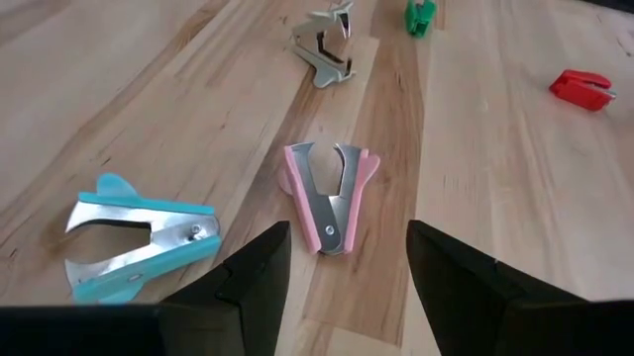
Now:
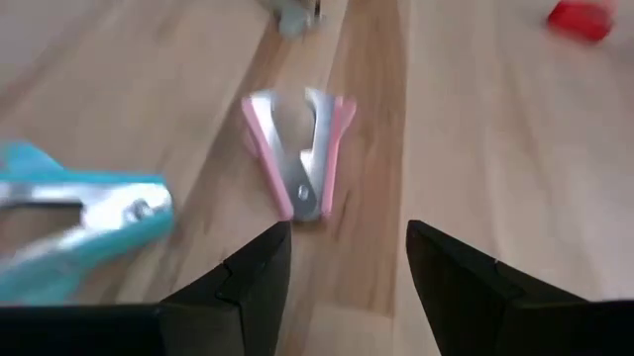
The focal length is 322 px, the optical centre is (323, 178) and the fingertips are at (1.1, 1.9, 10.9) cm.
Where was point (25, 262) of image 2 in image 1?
[105, 272]
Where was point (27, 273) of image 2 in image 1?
[104, 281]
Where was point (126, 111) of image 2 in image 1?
[183, 146]
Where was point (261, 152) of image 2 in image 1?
[295, 192]
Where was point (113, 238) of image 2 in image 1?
[171, 256]
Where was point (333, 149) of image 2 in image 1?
[357, 195]
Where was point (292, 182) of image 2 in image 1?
[321, 221]
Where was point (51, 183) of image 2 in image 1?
[129, 207]
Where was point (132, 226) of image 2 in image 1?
[186, 247]
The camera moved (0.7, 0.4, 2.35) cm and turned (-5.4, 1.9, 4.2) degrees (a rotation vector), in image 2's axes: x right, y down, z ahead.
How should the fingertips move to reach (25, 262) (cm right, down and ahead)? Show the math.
In image 1: (105, 272)
Lens distortion: small
Without the rotation = (105, 272) rotated by (5.4, -1.9, -4.2) degrees = (101, 258)
Parallax in x = 101 − 25 = 76 px
Pixels from centre = 101 − 323 = -222 px
Depth = (focal length × move right − pixels from centre × move ahead) / parallax = (322 × 0.7 − (-222) × 2.35) / 76 = (225.4 − (-521.7)) / 76 = 747.1 / 76 = 9.8 cm
Right of the camera ≈ -9.3 cm
Down from the camera ≈ 2.6 cm
From the fingertips = (right, down, depth) − fingertips = (-9.3, 2.6, 9.8) − (1.1, 1.9, 10.9) = (-10.4, 0.7, -1.1) cm
Between the fingers? no
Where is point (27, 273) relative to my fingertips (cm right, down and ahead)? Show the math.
In image 1: (104, 281)
Lens distortion: small
Without the rotation = (104, 281) rotated by (5.4, -1.9, -4.2) degrees = (101, 266)
Parallax in x = 101 − 27 = 74 px
Pixels from centre = 101 − 323 = -222 px
Depth = (focal length × move right − pixels from centre × move ahead) / parallax = (322 × 0.7 − (-222) × 2.35) / 74 = (225.4 − (-521.7)) / 74 = 747.1 / 74 = 10.1 cm
Right of the camera = (x − centre x) × depth / focal length = (27 − 323) × 10.1 / 322 = -9.3 cm
Down from the camera = (y − centre y) × depth / focal length = (273 − 178) × 10.1 / 322 = 3.0 cm
From the fingertips = (right, down, depth) − fingertips = (-9.3, 3.0, 10.1) − (1.1, 1.9, 10.9) = (-10.4, 1.1, -0.8) cm
Between the fingers? no
